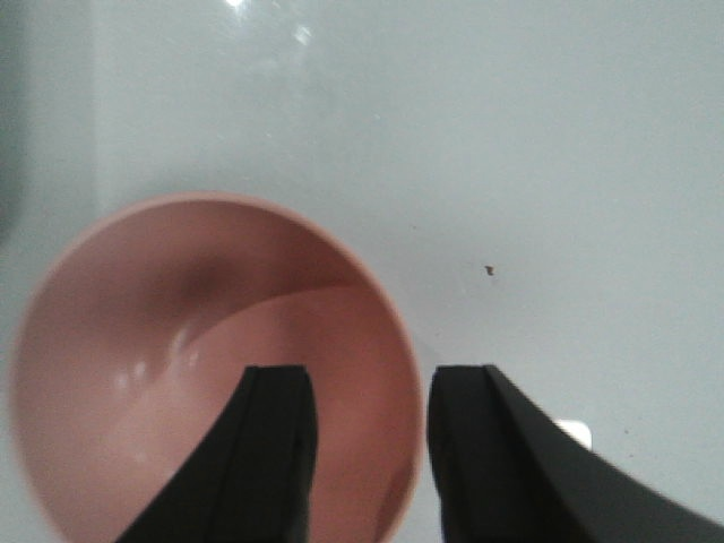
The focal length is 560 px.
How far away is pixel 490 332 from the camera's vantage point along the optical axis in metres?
0.219

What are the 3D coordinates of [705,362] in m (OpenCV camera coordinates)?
(0.130, 0.039, 0.212)

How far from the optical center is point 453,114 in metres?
0.224

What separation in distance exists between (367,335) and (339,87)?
0.101 meters

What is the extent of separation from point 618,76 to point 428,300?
114 mm

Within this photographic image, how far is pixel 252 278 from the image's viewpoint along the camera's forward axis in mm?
206

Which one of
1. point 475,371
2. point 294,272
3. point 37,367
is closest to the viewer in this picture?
point 475,371

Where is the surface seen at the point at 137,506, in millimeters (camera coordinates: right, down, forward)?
(-73, 82, 186)

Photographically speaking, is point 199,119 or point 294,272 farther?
point 199,119

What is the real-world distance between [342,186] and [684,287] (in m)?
0.137

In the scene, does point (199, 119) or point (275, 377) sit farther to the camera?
point (199, 119)

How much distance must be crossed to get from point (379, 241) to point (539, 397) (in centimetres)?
8.7

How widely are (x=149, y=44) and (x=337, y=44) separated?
81mm

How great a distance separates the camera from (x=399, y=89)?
0.743 ft

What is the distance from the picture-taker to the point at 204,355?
0.701ft

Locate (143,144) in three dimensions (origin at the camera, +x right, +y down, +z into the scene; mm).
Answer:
(-92, -49, 238)

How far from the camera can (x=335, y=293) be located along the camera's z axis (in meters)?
0.209

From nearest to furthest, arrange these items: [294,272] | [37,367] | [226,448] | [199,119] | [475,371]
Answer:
1. [226,448]
2. [475,371]
3. [37,367]
4. [294,272]
5. [199,119]

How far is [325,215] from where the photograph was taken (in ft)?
0.739

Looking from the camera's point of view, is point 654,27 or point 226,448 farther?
point 654,27

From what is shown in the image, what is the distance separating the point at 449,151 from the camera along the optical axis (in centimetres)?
22.3

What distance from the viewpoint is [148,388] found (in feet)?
0.654

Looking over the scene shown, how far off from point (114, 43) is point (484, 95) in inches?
6.20
